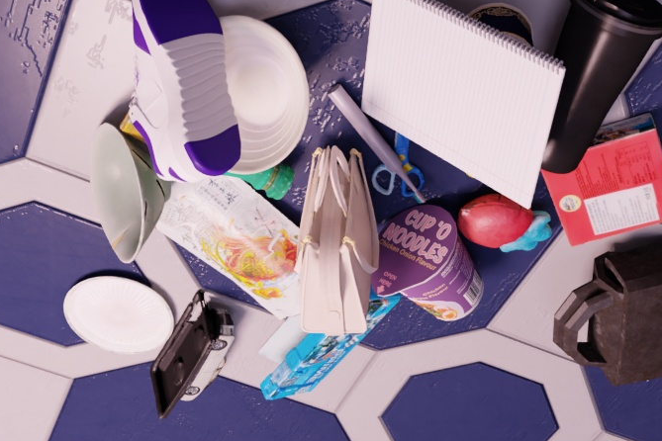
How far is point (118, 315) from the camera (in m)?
1.29
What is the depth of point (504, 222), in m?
1.12
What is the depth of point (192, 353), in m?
1.27
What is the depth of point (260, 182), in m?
1.06
